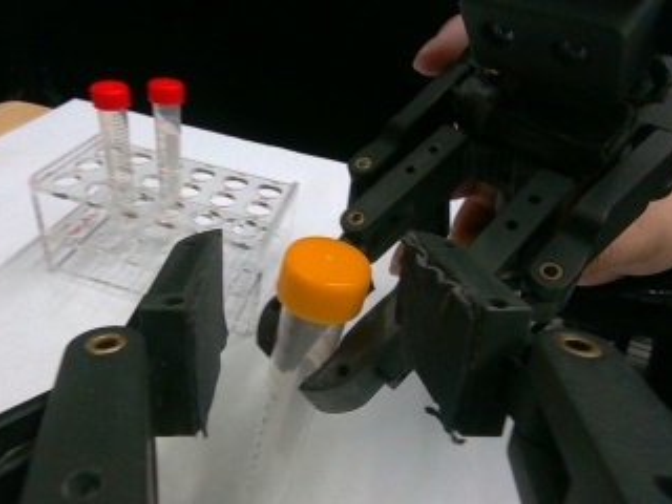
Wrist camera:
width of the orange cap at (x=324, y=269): 0.8 inches
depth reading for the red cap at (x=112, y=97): 10.3 inches
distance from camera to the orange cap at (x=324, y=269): 4.1 inches
